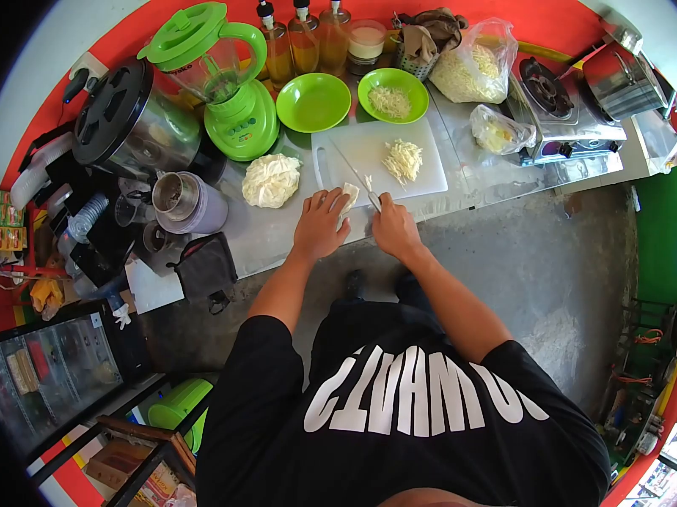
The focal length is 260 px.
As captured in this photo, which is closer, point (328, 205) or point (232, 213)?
point (328, 205)

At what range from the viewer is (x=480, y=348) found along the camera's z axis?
0.327 metres

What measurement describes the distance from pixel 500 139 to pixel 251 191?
0.613 meters

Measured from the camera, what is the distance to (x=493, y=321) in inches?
13.24

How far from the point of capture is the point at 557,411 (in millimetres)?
162

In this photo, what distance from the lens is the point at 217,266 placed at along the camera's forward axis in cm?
56.4

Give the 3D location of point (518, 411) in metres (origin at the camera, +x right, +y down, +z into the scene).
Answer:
(0.182, 0.165, 0.183)

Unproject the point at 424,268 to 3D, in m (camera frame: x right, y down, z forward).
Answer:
(0.141, 0.025, 0.414)

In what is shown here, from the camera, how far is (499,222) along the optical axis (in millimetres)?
1337

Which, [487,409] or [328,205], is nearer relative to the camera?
[487,409]

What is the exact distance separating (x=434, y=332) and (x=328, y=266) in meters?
0.950

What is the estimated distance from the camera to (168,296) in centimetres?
57.6

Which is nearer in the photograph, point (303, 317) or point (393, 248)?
point (393, 248)

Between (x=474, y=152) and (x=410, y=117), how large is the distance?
20.9cm

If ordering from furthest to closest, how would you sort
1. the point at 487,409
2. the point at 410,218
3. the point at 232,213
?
the point at 232,213
the point at 410,218
the point at 487,409

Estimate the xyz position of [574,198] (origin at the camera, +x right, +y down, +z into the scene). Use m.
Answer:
(1.692, -0.415, 1.265)

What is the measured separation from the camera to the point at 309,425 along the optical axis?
0.221 m

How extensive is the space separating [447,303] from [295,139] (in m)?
0.526

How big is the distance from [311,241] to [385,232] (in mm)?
167

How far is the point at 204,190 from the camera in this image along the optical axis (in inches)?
17.88

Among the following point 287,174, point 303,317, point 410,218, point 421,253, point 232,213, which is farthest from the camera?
point 303,317

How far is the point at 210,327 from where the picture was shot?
1.416 metres

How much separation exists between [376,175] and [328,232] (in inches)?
6.93
